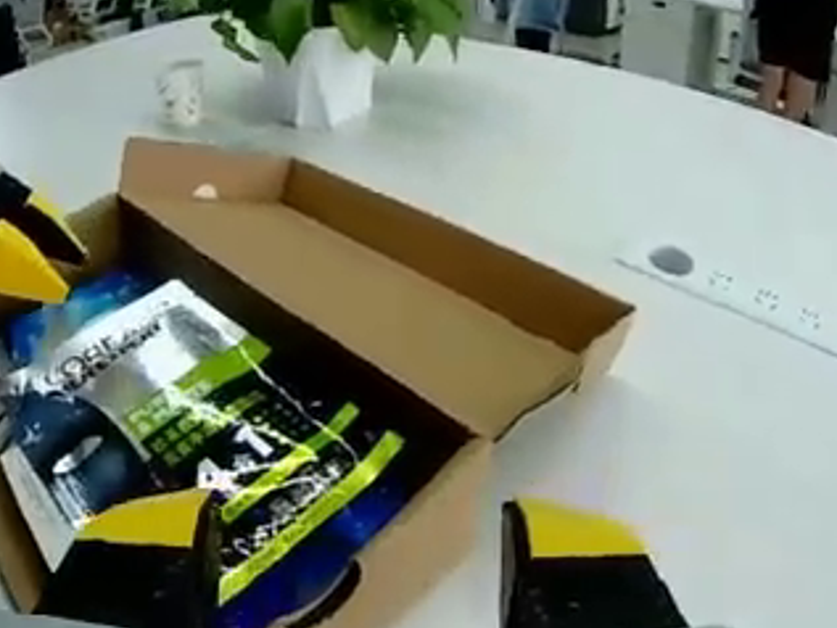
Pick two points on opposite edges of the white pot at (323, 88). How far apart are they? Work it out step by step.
True size ~ 13.3 cm
Opposite edges: (268, 87), (372, 70)
Apparent size = sqrt((372 - 268)**2 + (87 - 70)**2) = 105 px
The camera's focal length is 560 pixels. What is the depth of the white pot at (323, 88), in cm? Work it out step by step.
Distance = focal length * true size / apparent size = 560 * 13.3 / 105 = 70.9 cm
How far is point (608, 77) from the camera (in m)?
0.887
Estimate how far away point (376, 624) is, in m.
0.174
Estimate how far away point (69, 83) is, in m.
1.088
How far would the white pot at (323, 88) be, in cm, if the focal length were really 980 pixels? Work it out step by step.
Distance = focal length * true size / apparent size = 980 * 13.3 / 105 = 124.1 cm
